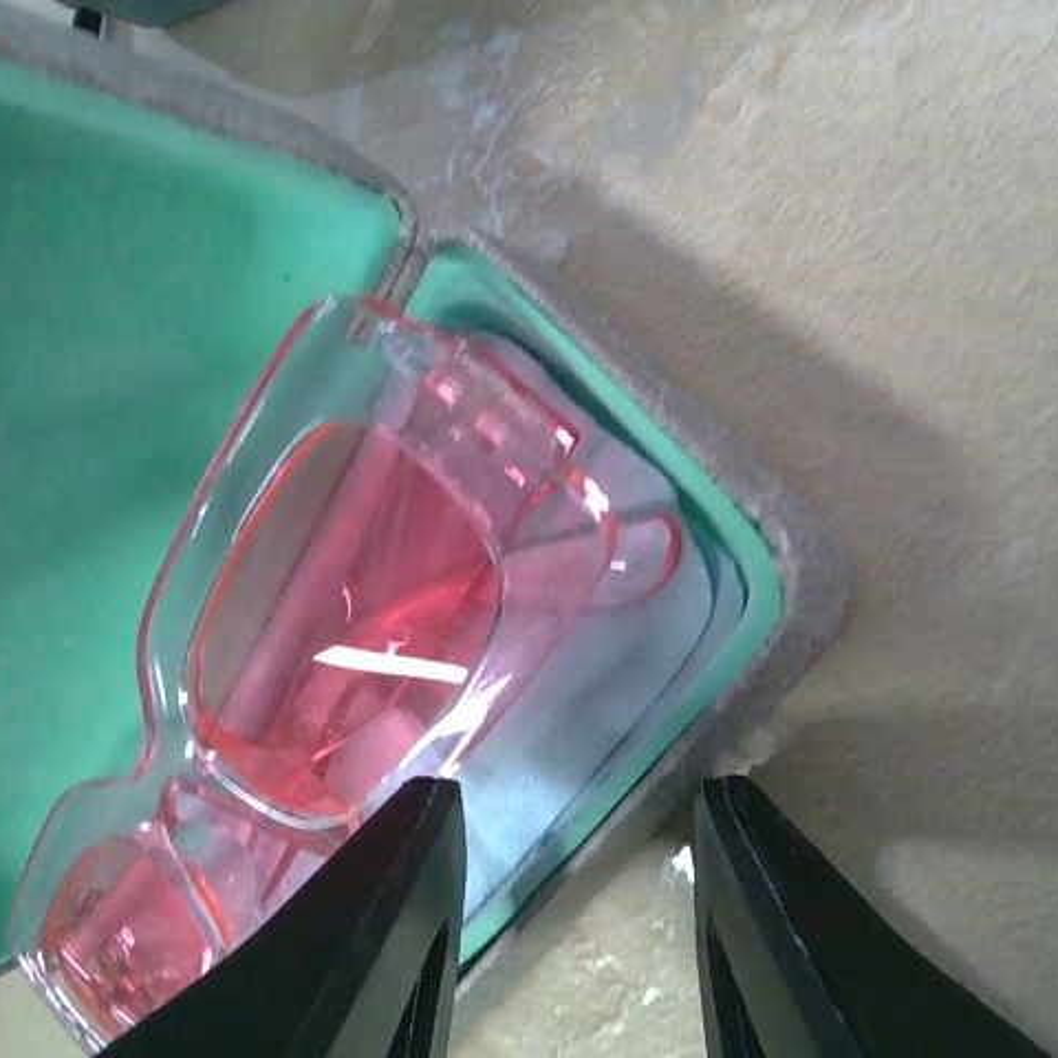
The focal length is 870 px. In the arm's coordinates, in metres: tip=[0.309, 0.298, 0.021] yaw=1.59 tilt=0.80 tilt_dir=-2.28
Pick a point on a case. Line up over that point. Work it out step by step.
Case: pixel (102, 232)
Going straight down, the gripper lands at: (614, 812)
Gap right in the image ≈ -0.030 m
Gap up in the image ≈ 0.062 m
Image right, in the arm's axes = (cos(yaw), sin(yaw)) = (cos(1.59), sin(1.59)) = (-0.019, 1.000)
Image up, in the arm's axes = (-sin(yaw), cos(yaw)) = (-1.000, -0.019)
Move = gap right * image right + gap up * image up = -0.030 * (-0.019, 1.000) + 0.062 * (-1.000, -0.019) = (-0.061, -0.031) m
New position = tip + move = (0.309, 0.298) + (-0.061, -0.031) = (0.248, 0.267) m
Length of the move = sqrt((-0.061)^2 + (-0.031)^2) = 0.068 m
Lined up before moving (within 0.02 m)? 0.068 >= 0.02, so no
